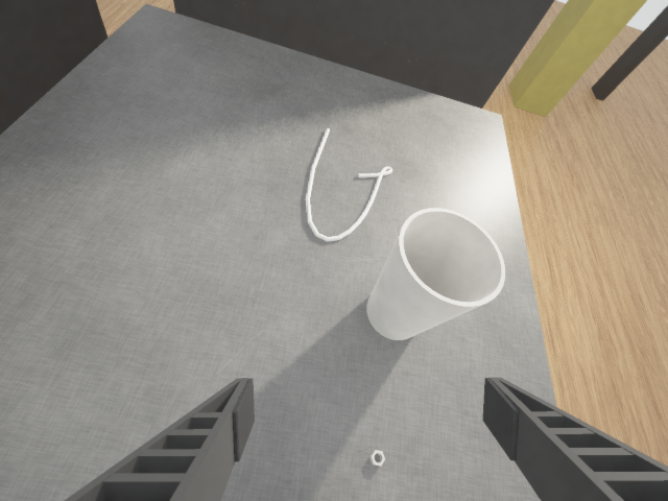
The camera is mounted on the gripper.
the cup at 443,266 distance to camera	29.4 cm
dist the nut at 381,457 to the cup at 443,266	16.0 cm
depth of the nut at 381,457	26.0 cm
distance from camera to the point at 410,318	25.8 cm
